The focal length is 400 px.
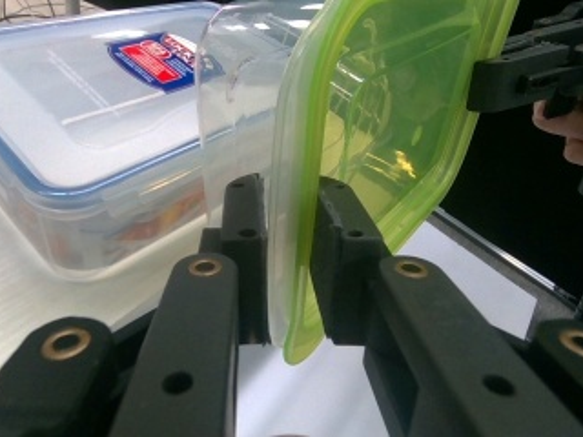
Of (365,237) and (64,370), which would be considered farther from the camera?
(365,237)

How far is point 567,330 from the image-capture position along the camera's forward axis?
0.221 ft

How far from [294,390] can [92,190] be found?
0.32 meters

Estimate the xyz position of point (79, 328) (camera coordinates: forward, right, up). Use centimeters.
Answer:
(5.9, -3.3, -1.7)

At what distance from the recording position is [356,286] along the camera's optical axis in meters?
0.09

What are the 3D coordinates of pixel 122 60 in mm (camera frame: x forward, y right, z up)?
(199, -88, 82)

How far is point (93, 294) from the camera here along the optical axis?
0.18 metres

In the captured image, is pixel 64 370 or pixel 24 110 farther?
pixel 24 110

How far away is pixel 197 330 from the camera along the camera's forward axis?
0.06 metres

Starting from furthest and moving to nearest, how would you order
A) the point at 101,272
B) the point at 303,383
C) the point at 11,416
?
the point at 303,383
the point at 101,272
the point at 11,416

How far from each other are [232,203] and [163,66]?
143mm

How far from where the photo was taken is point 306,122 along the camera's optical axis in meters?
0.10

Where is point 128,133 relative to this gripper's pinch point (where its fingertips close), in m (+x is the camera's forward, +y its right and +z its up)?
(0.057, -0.066, 0.032)

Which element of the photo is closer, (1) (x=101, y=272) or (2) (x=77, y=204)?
(2) (x=77, y=204)

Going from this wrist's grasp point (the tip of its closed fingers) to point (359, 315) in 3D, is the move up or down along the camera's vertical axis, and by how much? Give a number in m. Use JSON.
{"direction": "down", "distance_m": 0.026}

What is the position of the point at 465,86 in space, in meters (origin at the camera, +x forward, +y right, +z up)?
(0.202, 0.085, 0.065)

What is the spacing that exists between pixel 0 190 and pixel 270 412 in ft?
1.00

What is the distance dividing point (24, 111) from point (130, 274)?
0.289 feet

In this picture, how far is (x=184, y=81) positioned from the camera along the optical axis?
0.20 m

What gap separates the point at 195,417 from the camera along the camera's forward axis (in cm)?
4.6

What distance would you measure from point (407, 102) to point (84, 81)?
5.99 inches

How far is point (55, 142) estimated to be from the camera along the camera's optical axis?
0.15 m

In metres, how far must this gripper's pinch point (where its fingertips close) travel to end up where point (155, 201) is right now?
0.09

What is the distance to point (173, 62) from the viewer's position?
0.21 m

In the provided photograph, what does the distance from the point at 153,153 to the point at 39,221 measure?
0.05 meters

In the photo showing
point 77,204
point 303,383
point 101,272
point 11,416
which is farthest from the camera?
point 303,383

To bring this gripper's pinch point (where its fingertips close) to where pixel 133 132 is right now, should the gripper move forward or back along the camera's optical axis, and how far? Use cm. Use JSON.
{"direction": "forward", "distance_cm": 5.9}
